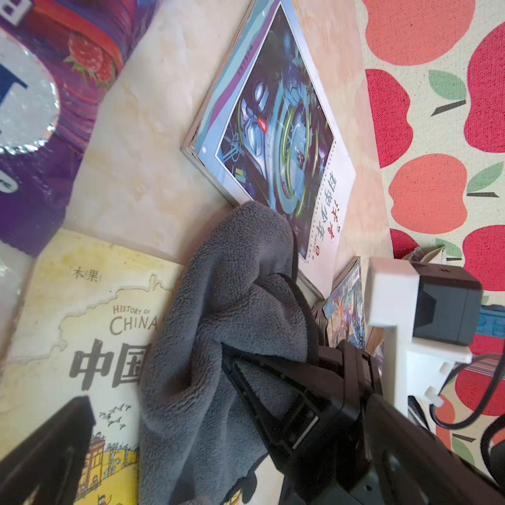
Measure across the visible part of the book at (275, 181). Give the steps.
Real size ~ 24.7 cm
Edges: (228, 53), (318, 295)
Apparent size = sqrt((318 - 228)**2 + (295 - 53)**2) = 258 px
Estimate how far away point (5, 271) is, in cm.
11.7
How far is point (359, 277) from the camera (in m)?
0.452
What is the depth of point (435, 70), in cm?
43.6
